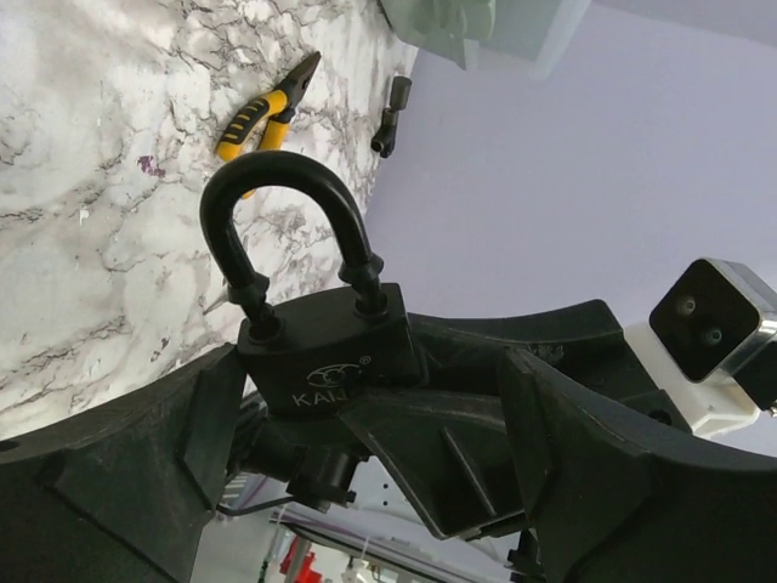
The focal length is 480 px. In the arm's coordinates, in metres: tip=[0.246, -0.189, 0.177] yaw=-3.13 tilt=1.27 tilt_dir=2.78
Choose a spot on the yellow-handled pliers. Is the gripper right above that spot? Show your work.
Yellow-handled pliers: pixel (276, 106)
Where the gripper would land: (371, 357)
Gap right in the picture ≈ 0.186 m, after correcting for the viewing angle (in raw pixels, the point is left of the landing spot)
Gap up in the picture ≈ -0.139 m, after correcting for the viewing angle (in raw pixels, the point is above the landing spot)
Picture right, in the arm's axes = (cos(yaw), sin(yaw)) = (cos(-3.13), sin(-3.13)) = (-1.000, -0.012)
Picture up, in the arm's axes = (-sin(yaw), cos(yaw)) = (0.012, -1.000)
Move = gap right × picture right + gap up × picture up = 0.186 × (-1.000, -0.012) + (-0.139) × (0.012, -1.000) = (-0.188, 0.137) m
Target = tip + move = (0.246, -0.189) + (-0.188, 0.137) = (0.058, -0.052) m
Distance to move = √((-0.188)² + 0.137²) = 0.233 m
Lined up (within 0.02 m)? 0.233 ≥ 0.02, so no
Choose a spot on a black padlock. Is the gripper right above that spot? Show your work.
Black padlock: pixel (319, 349)
Where the gripper would land: (371, 357)
Gap right in the picture ≈ -0.005 m
Gap up in the picture ≈ 0.013 m
Picture right, in the arm's axes = (cos(yaw), sin(yaw)) = (cos(-3.13), sin(-3.13)) = (-1.000, -0.012)
Picture up, in the arm's axes = (-sin(yaw), cos(yaw)) = (0.012, -1.000)
Move = gap right × picture right + gap up × picture up = -0.005 × (-1.000, -0.012) + 0.013 × (0.012, -1.000) = (0.005, -0.013) m
Target = tip + move = (0.246, -0.189) + (0.005, -0.013) = (0.251, -0.202) m
Distance to move = √(0.005² + (-0.013)²) = 0.014 m
Lined up (within 0.02 m)? 0.014 < 0.02, so yes
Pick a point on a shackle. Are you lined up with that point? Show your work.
Shackle: pixel (251, 170)
Where the gripper would land: (371, 357)
Gap right in the picture ≈ 0.020 m, after correcting for the viewing angle (in raw pixels, the point is left of the landing spot)
Gap up in the picture ≈ 0.059 m
Picture right, in the arm's axes = (cos(yaw), sin(yaw)) = (cos(-3.13), sin(-3.13)) = (-1.000, -0.012)
Picture up, in the arm's axes = (-sin(yaw), cos(yaw)) = (0.012, -1.000)
Move = gap right × picture right + gap up × picture up = 0.020 × (-1.000, -0.012) + 0.059 × (0.012, -1.000) = (-0.019, -0.059) m
Target = tip + move = (0.246, -0.189) + (-0.019, -0.059) = (0.227, -0.248) m
Distance to move = √((-0.019)² + (-0.059)²) = 0.062 m
Lined up (within 0.02 m)? 0.062 ≥ 0.02, so no
